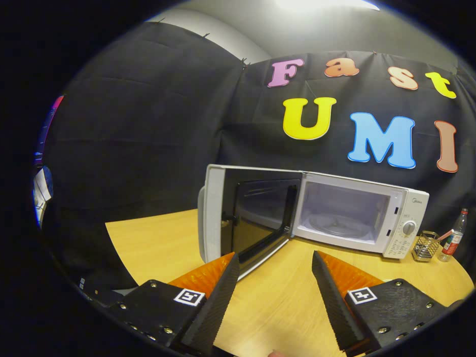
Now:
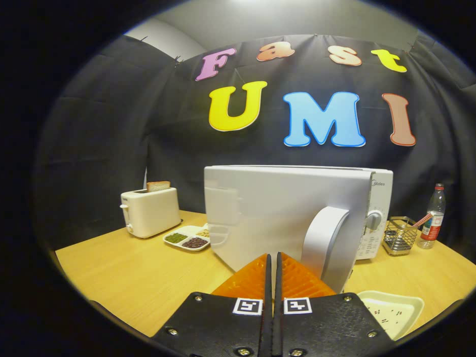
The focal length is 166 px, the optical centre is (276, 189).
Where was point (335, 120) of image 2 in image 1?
[393, 143]
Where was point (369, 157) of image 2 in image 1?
[416, 179]
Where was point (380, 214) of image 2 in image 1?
[414, 224]
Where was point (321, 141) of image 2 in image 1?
[379, 159]
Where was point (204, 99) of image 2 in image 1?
[277, 106]
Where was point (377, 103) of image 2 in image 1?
[430, 130]
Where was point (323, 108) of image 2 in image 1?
[383, 130]
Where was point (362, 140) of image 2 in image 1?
[413, 163]
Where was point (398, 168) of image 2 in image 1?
[439, 191]
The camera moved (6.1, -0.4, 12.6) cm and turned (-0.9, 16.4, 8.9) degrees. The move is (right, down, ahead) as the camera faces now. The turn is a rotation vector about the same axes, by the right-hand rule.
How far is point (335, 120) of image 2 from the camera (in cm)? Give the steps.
Match in image 1: (393, 143)
Lens distortion: too large to triangulate
Depth by eye ≈ 59.7 cm
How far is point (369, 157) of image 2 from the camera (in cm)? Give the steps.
Match in image 1: (416, 179)
Lens distortion: too large to triangulate
Depth by eye ≈ 58.2 cm
